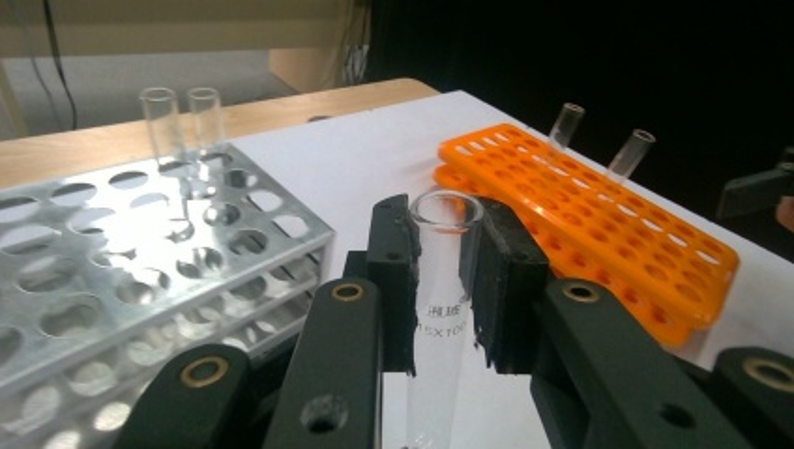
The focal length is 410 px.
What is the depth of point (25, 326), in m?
0.137
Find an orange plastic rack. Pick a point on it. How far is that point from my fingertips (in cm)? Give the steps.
Where the fingertips would meet: pixel (432, 231), depth ≈ 11.2 cm
Orange plastic rack: pixel (617, 242), depth ≈ 30.4 cm
Forward = object depth - fingertip depth = 30.4 - 11.2 = 19.2 cm
Right of the fingertips ≈ 15.6 cm
Down from the fingertips ≈ 1.2 cm
Distance = sqrt(forward^2 + right^2 + down^2) = sqrt(19.2^2 + 15.6^2 + 1.2^2) = 24.8 cm
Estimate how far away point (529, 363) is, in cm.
8.5
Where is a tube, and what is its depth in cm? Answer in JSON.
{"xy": [444, 210], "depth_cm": 10.1}
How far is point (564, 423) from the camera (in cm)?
6.8
